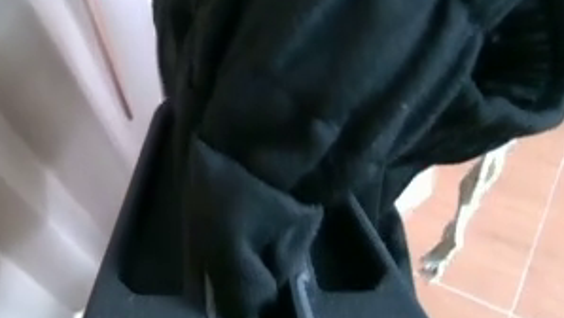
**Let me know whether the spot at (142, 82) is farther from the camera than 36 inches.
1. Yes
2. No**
1

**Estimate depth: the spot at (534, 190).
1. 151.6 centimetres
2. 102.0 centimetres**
1

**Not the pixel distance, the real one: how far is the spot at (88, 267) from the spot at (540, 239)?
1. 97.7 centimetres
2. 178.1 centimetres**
1

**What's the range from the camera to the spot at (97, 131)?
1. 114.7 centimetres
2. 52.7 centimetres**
1

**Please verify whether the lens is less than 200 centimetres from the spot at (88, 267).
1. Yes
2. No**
1

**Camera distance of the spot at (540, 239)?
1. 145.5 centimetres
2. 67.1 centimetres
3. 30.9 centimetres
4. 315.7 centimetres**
1

